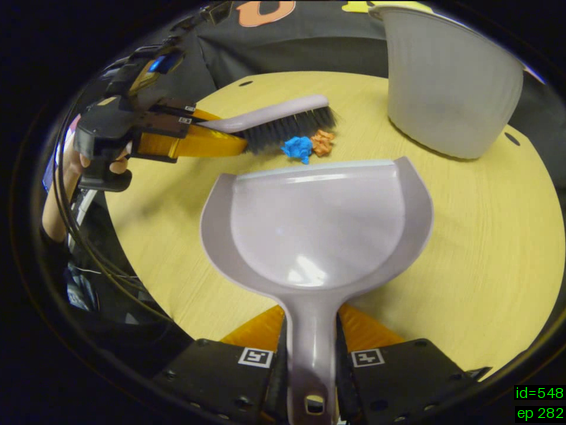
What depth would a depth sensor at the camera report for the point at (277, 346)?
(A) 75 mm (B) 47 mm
A

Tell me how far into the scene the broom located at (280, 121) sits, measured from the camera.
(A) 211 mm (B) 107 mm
A

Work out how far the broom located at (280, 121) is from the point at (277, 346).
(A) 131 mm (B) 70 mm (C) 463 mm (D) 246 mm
D

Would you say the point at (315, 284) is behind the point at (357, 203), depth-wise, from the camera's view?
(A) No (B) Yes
A

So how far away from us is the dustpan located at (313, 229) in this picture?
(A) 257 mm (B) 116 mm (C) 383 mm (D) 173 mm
D

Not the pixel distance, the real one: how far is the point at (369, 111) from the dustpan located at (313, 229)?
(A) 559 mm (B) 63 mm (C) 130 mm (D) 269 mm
D

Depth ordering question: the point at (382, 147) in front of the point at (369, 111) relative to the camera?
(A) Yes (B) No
A

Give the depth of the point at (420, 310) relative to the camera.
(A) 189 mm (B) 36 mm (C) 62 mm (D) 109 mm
D

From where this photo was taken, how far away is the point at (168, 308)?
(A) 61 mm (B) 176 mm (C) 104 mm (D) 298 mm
B

